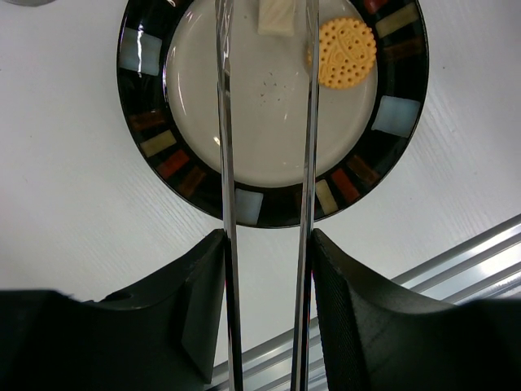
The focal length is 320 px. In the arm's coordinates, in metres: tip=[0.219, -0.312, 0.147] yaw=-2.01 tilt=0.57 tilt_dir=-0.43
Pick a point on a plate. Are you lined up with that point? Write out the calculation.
Plate: pixel (167, 65)
Going straight down, the gripper lands at: (269, 174)
Error right in the picture: about -0.077 m
Error up in the picture: about 0.086 m
Picture right, in the arm's axes = (cos(yaw), sin(yaw)) = (cos(-2.01), sin(-2.01)) = (-0.425, -0.905)
Picture up, in the arm's axes = (-sin(yaw), cos(yaw)) = (0.905, -0.425)
Move = error right * picture right + error up * picture up = -0.077 * (-0.425, -0.905) + 0.086 * (0.905, -0.425) = (0.111, 0.033) m
New position = tip + move = (0.219, -0.312) + (0.111, 0.033) = (0.330, -0.279) m
Distance to move = sqrt(0.111^2 + 0.033^2) = 0.116 m
Lined up (within 0.02 m)? 0.116 >= 0.02, so no
